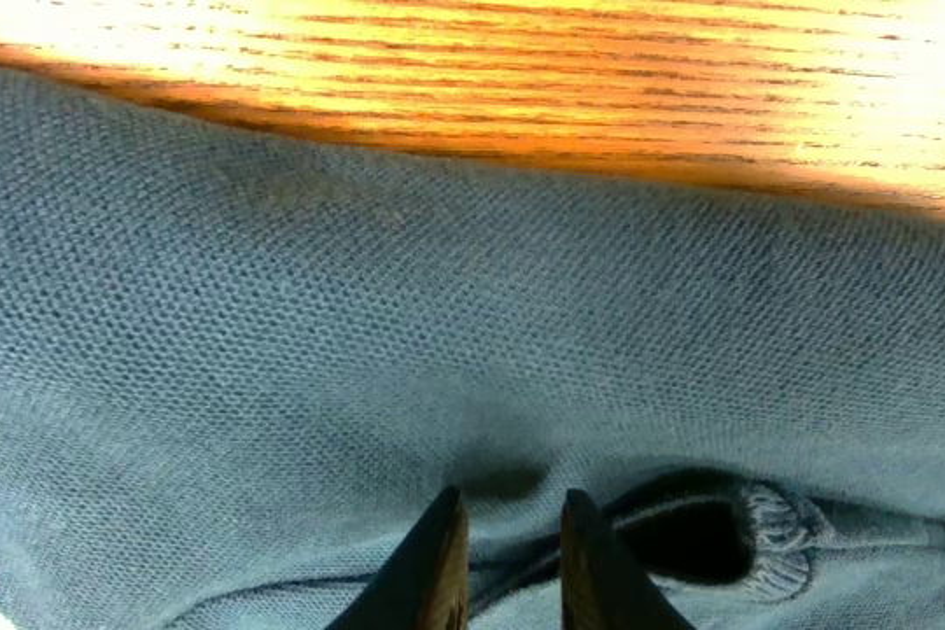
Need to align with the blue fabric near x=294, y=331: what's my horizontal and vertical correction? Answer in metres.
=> Go 0.025 meters to the left and 0.041 meters up.
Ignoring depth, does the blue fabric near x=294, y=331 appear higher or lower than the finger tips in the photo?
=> The blue fabric near x=294, y=331 is higher in the photo.
